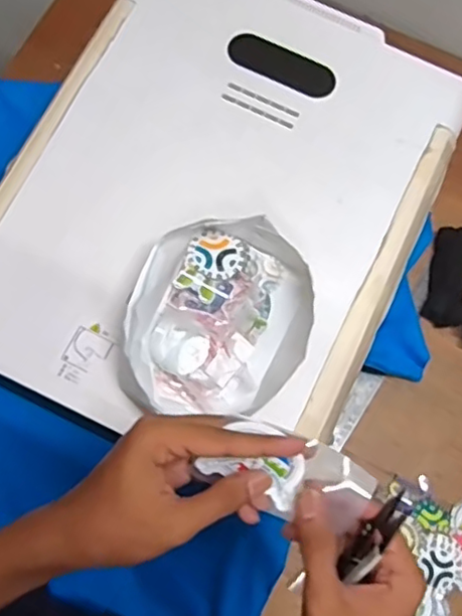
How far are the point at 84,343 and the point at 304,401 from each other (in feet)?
0.702

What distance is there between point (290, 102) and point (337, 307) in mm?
231

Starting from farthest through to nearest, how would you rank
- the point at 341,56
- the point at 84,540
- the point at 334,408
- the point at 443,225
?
the point at 443,225, the point at 341,56, the point at 334,408, the point at 84,540

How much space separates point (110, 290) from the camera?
1.974 feet

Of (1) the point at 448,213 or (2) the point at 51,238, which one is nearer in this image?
(2) the point at 51,238

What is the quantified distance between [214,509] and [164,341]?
22.0cm

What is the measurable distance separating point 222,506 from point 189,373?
0.207 meters

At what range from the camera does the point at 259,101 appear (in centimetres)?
67.0

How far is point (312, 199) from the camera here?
25.32 inches

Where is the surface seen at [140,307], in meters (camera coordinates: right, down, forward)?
(-0.080, 0.000, 0.548)

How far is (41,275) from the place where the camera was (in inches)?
23.79

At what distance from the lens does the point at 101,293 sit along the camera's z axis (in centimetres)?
60.0

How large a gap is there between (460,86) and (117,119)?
1.212ft

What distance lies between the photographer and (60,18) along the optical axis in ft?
2.938

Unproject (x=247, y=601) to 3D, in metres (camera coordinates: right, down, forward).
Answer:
(0.017, 0.306, 0.645)

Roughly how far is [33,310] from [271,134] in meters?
0.303

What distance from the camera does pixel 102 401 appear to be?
22.32 inches

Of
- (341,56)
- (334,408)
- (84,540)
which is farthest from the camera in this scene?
(341,56)

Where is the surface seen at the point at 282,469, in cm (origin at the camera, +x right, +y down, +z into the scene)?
(3.2, 10.1, 38.8)

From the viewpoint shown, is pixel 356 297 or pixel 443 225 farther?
pixel 443 225

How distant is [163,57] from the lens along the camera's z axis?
2.205 feet

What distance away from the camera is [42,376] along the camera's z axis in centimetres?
56.9

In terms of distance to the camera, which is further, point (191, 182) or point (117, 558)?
point (191, 182)
